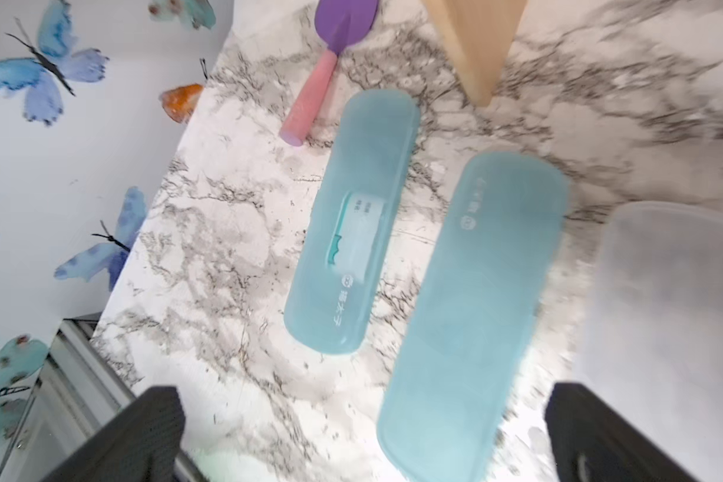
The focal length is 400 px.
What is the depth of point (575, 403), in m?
0.09
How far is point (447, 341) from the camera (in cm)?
28.8
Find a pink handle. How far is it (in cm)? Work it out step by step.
Location: (297, 125)
Opposite edges: (288, 143), (333, 52)
Apparent size = √((333 - 288)² + (143 - 52)²) = 102 px
Actual size ≈ 10.6 cm
Depth = focal length × actual size / apparent size = 400 × 10.6 / 102 = 41.6 cm
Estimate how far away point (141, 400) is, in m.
0.09
